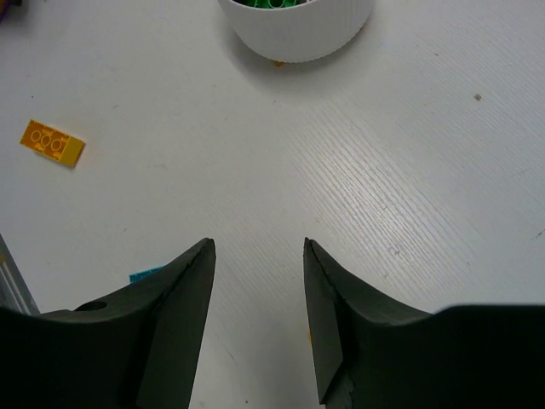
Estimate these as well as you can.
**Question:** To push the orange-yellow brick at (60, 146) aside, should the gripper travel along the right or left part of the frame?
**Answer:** left

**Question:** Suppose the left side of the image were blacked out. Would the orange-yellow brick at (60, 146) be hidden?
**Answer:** yes

